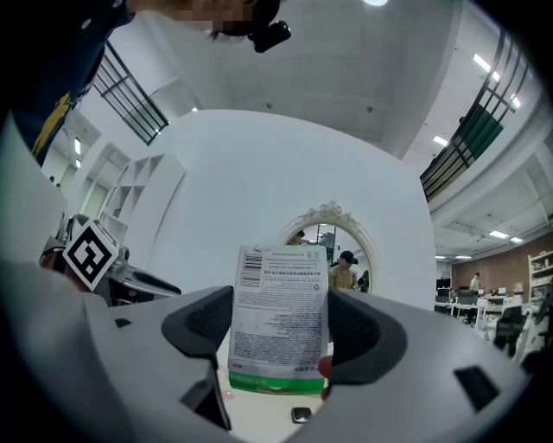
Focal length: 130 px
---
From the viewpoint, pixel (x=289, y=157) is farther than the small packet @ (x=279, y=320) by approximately 788 millimeters.
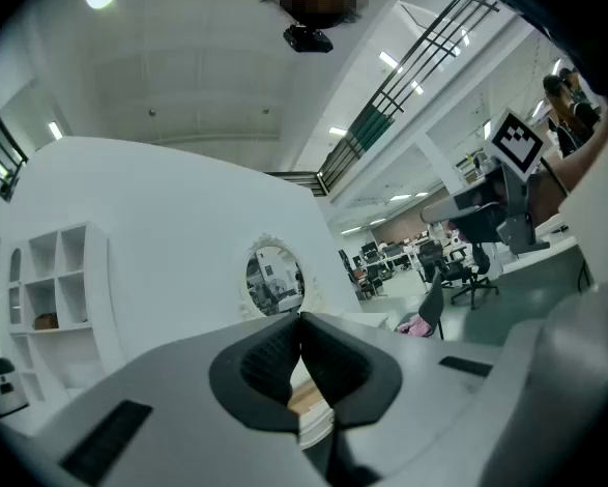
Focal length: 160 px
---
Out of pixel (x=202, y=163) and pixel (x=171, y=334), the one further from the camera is pixel (x=202, y=163).
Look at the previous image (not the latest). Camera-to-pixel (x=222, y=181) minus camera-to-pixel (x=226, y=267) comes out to 237 millimeters.
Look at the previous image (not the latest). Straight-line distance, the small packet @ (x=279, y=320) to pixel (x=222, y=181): 993 millimeters.
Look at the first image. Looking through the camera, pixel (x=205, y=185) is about 940 millimeters away.
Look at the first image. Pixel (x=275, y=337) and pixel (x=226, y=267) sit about 671 millimeters from each other.
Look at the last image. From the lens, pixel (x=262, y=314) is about 1160 millimeters away.
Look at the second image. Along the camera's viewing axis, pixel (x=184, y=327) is 922 millimeters out.
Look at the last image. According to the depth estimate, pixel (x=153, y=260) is 937 millimeters from the camera.
